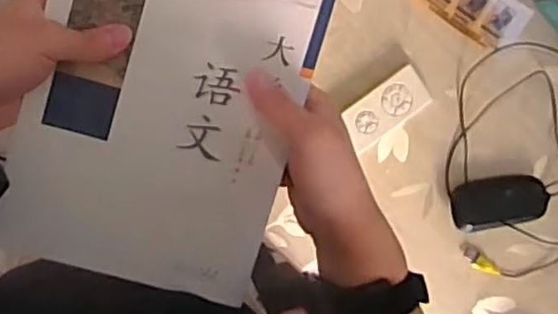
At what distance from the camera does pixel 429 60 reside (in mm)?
753

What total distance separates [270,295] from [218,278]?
3.9cm

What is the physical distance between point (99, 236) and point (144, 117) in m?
0.09

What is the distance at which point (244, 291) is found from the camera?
0.48m

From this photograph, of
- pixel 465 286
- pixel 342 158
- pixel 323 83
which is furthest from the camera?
pixel 465 286

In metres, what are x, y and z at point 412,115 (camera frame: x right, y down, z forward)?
(0.142, -0.046, 0.746)

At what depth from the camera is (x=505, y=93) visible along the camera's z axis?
30.76 inches

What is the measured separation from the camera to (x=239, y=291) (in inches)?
18.81

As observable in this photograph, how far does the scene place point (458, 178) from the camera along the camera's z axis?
2.537 feet

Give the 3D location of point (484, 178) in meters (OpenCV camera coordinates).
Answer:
(0.226, 0.023, 0.779)

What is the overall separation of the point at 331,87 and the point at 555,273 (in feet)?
1.14

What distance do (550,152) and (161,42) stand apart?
0.53 metres

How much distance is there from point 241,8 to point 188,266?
182mm

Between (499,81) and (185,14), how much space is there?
18.50 inches

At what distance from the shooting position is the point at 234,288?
0.48 m

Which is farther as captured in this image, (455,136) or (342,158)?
(455,136)

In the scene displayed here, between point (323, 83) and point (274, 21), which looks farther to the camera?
point (323, 83)

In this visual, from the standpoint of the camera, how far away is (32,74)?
39.7 centimetres

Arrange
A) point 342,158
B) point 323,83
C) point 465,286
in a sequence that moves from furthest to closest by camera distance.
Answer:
point 465,286 > point 323,83 > point 342,158

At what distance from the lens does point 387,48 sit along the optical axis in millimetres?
739

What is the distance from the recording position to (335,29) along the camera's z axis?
0.72 metres

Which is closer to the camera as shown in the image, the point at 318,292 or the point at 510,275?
the point at 318,292

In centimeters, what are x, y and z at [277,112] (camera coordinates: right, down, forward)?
(-0.2, -2.8, 42.9)
